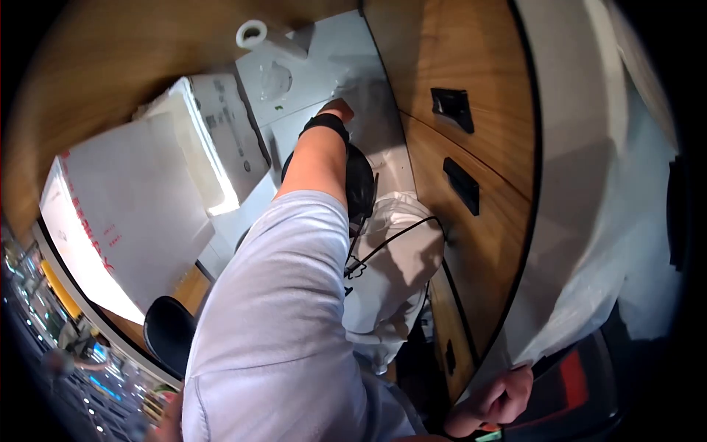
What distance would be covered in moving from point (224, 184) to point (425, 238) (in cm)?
56.5

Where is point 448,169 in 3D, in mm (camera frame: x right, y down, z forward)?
(175, -76, 333)

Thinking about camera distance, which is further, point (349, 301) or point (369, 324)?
point (369, 324)

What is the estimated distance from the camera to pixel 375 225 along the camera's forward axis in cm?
53.1

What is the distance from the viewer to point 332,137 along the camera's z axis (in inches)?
12.13

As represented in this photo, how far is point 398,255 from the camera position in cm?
37.1

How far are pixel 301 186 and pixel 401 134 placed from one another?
2.082ft

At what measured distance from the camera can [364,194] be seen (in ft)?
2.985

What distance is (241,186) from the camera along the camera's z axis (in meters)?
0.673

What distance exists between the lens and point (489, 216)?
23.3 cm

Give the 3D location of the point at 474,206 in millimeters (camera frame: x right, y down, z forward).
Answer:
(182, -14, 271)

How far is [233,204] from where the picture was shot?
2.101 feet

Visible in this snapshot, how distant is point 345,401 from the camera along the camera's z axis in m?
0.105

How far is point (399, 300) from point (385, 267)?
75 mm

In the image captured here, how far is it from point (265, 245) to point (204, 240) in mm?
570

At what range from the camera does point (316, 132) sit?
0.302 m

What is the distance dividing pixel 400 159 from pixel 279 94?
52.4 cm

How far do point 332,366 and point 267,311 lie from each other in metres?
0.050

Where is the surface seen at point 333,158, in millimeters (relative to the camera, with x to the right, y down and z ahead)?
(-9, -73, 280)
